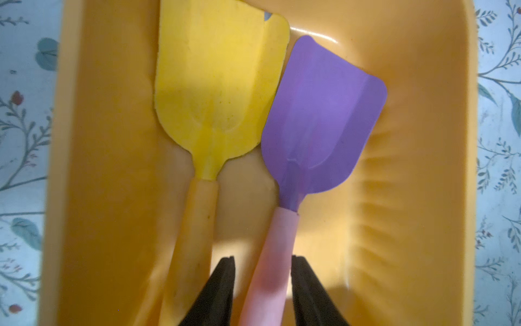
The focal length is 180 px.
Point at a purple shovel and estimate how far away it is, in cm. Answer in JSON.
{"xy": [330, 99], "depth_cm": 12.1}
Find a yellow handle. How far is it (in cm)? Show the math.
Location: (188, 273)
Edges: (174, 250), (210, 259)
Apparent size = sqrt((210 - 174)^2 + (259 - 250)^2) = 37 px
Physical size: about 2.0 cm
Distance = focal length * physical size / apparent size = 180 * 2.0 / 37 = 9.7 cm
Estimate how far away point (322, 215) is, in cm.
13.5
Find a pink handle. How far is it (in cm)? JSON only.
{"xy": [263, 309], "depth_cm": 10.6}
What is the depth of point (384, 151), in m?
0.121
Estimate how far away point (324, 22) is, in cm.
12.6
